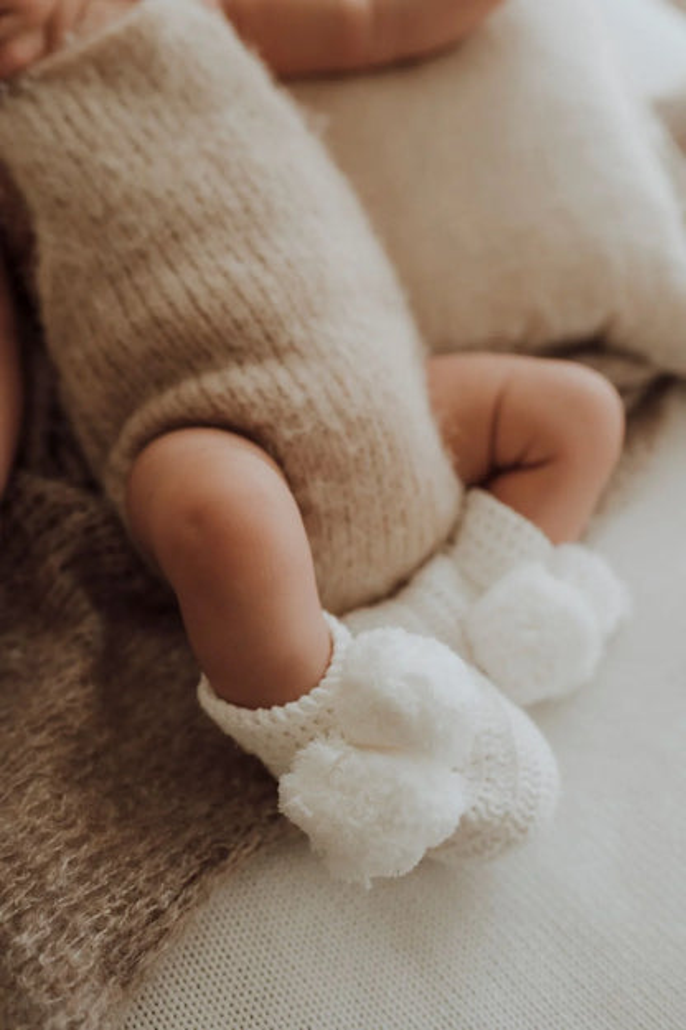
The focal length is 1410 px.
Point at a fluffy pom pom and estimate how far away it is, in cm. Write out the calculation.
Pixel: (370, 808)
Endpoints: (279, 793), (457, 821)
Apparent span = √((457 - 279)² + (821 - 793)²) = 180 px
Actual span ≈ 4.3 cm
Depth = focal length · actual span / apparent span = 1410 · 4.3 / 180 = 33.7 cm
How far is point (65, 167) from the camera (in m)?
0.396
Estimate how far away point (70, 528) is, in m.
0.412
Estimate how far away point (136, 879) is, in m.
0.352
